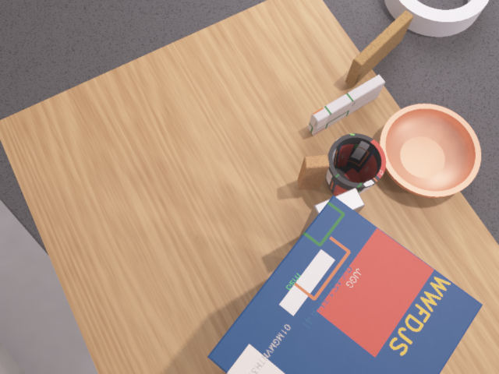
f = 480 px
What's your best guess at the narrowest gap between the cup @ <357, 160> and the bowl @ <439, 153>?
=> 1.1cm.
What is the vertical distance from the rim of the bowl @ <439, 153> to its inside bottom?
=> 2.0cm.
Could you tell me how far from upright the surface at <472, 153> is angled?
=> 17°.
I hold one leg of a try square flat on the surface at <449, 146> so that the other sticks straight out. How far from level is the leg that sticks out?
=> 65°.
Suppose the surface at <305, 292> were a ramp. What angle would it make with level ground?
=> 0°.
